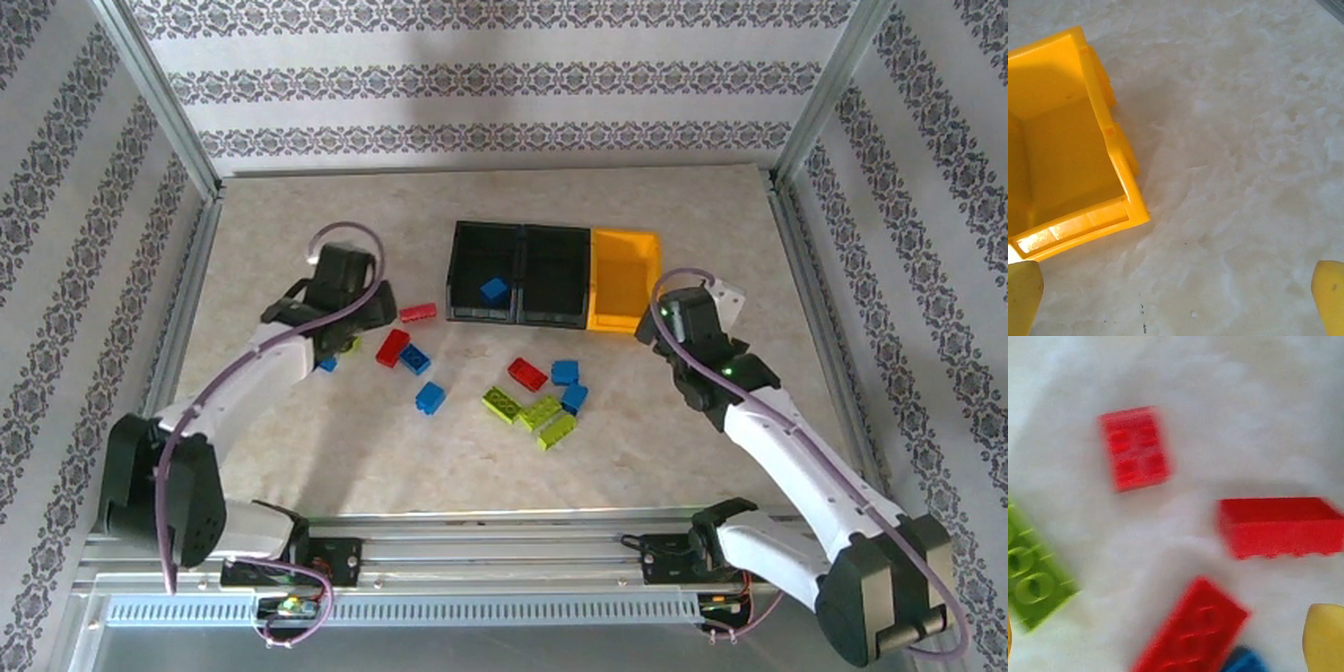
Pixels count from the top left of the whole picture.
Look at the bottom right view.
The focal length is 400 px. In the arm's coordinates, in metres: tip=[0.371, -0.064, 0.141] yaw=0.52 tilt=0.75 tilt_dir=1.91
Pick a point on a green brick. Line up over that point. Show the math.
Green brick: pixel (1013, 562)
Where the gripper would land: (1116, 603)
Offset right in the picture ≈ -0.053 m
Offset up in the picture ≈ 0.020 m
Picture right, in the arm's axes = (cos(yaw), sin(yaw)) = (cos(0.52), sin(0.52)) = (0.868, 0.497)
Picture up, in the arm's axes = (-sin(yaw), cos(yaw)) = (-0.497, 0.868)
Move = offset right * picture right + offset up * picture up = -0.053 * (0.868, 0.497) + 0.020 * (-0.497, 0.868) = (-0.056, -0.009) m
Goal = tip + move = (0.371, -0.064) + (-0.056, -0.009) = (0.315, -0.073) m
Distance to move = sqrt((-0.056)^2 + (-0.009)^2) = 0.057 m
Lined up before the move (within 0.02 m)? 0.057 >= 0.02, so no
